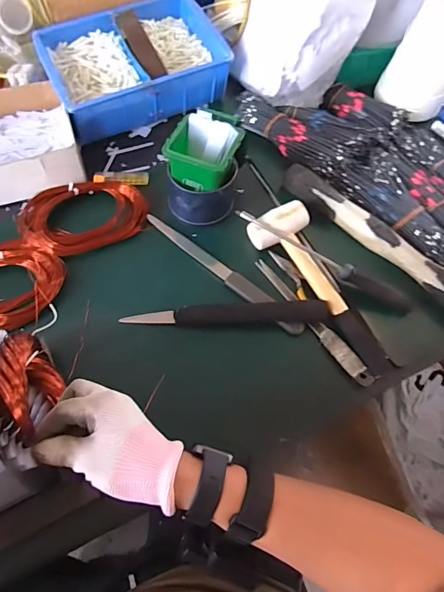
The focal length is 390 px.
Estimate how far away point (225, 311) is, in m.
0.506
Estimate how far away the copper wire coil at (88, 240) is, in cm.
58.9
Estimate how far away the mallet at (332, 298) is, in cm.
52.0
